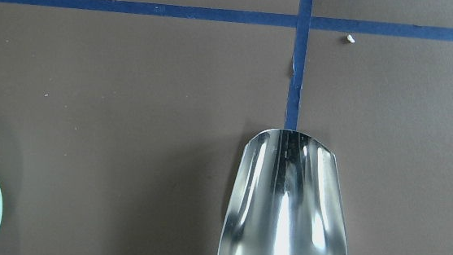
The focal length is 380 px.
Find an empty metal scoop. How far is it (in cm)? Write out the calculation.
Location: (284, 222)
Edges: (225, 213), (342, 213)
Size in pixels = 342 - 225 = 117 px
Physical size: about 9.3 cm
Distance from the camera = focal length * physical size / size in pixels = 380 * 9.3 / 117 = 30.2 cm
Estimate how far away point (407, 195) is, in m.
0.31
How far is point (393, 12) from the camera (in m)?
0.30
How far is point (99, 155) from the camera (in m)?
0.33
